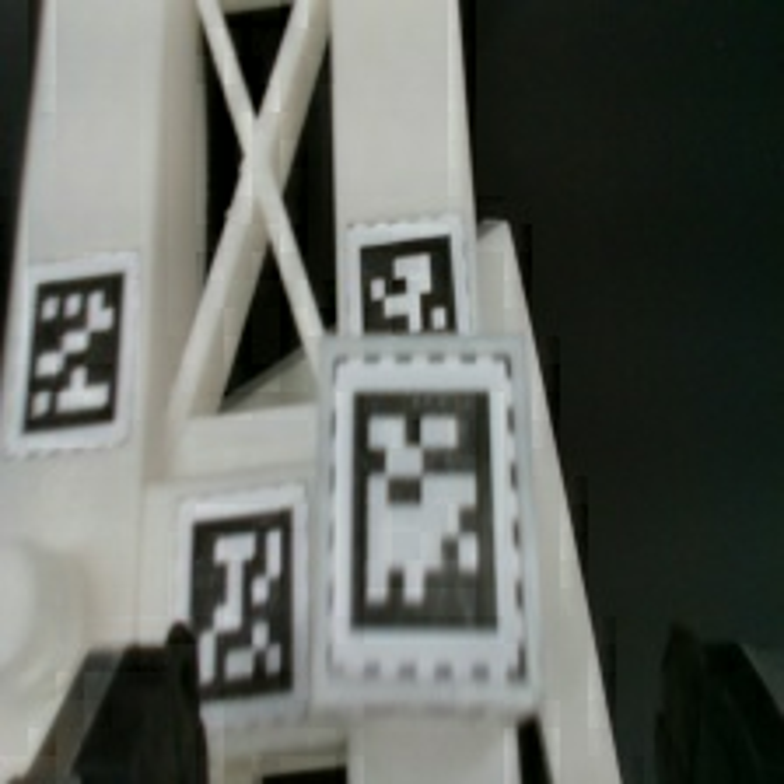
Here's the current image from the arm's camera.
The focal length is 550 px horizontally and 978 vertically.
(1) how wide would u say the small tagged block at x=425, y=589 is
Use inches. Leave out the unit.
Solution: 1.1
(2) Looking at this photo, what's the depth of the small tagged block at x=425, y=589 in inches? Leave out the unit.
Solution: 2.7
